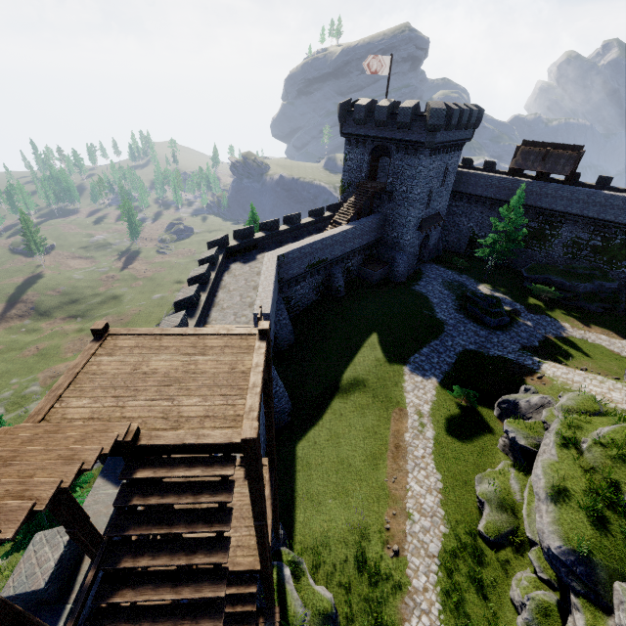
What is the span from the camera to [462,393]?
21312mm

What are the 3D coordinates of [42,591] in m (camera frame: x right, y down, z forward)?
(-6.11, 6.29, 7.07)

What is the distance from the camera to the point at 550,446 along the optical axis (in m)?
14.5

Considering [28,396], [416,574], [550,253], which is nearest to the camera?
[416,574]

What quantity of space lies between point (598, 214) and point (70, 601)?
4807cm

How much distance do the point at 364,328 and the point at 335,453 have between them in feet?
39.8

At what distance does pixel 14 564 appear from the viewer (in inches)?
832

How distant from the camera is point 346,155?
35562 mm

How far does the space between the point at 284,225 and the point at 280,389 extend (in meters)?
16.8

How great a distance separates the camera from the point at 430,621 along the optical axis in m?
12.4

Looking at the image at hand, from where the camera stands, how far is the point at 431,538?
48.4 feet

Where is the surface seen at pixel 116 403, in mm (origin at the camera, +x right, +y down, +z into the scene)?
(-3691, 1703, 5891)

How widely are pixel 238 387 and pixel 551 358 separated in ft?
92.6

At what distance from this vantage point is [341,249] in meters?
31.4

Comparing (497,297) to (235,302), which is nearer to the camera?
(235,302)

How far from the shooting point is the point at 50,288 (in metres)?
74.2

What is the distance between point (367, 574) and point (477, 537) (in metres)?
5.53

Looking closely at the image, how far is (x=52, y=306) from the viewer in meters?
70.5

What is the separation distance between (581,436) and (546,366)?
904 centimetres

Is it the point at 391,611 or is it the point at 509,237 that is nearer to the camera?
the point at 391,611

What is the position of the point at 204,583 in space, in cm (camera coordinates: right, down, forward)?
(-155, 389, 450)

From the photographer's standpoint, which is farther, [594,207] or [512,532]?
[594,207]

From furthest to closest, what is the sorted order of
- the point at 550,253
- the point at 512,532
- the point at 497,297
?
1. the point at 550,253
2. the point at 497,297
3. the point at 512,532
